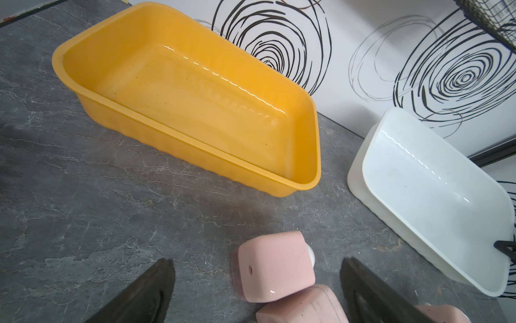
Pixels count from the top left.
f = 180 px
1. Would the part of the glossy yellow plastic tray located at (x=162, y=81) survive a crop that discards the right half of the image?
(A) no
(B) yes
B
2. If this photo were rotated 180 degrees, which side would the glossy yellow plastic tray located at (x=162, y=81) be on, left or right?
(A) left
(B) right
B
